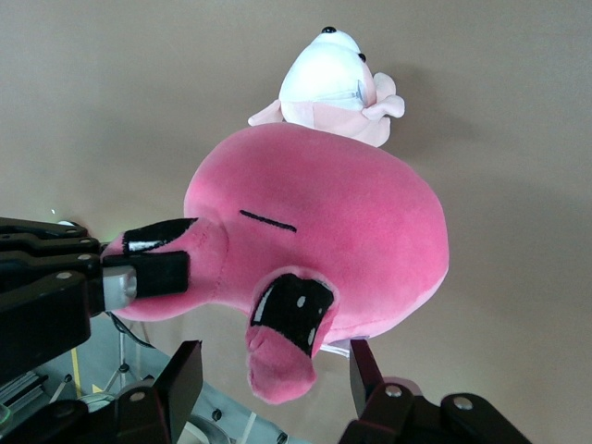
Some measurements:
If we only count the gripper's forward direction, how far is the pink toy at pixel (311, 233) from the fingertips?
Around 4.0 cm to go.
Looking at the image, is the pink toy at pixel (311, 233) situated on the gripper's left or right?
Right, no doubt.
